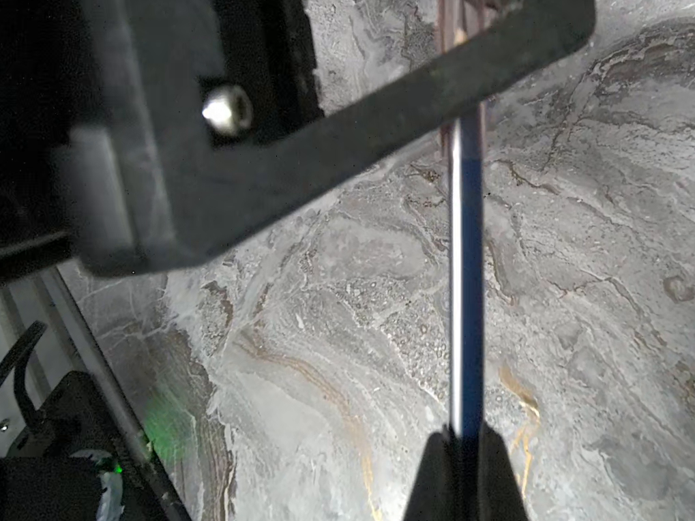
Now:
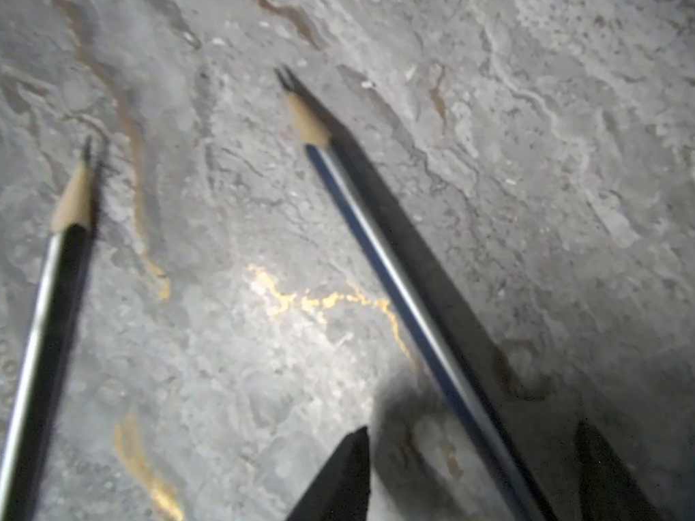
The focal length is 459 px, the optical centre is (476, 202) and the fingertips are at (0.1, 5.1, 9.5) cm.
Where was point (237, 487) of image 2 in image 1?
[560, 381]
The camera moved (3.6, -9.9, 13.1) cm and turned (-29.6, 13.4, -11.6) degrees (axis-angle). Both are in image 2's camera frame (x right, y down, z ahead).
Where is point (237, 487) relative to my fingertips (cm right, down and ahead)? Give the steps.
Same point in image 1: (560, 381)
Lens distortion: small
With the camera's turn undone = (560, 381) rotated by (29.6, -13.4, 11.6) degrees = (437, 137)
Shift in y = 137 - 487 = -350 px
Pixels from centre = 137 - 202 = -65 px
Depth = (focal length × move down - pixels from centre × move ahead) / shift = (459 × (-9.9) - (-65) × 13.1) / (-350) = (-4544.1 - (-851.5)) / (-350) = -3692.6 / (-350) = 10.6 cm
Right of the camera ≈ -5.6 cm
Down from the camera ≈ 6.2 cm
From the fingertips = (right, down, depth) - fingertips = (-5.6, 6.2, 10.6) - (0.1, 5.1, 9.5) = (-5.7, 1.1, 1.1) cm
Would the fingertips close on that exact spot? no
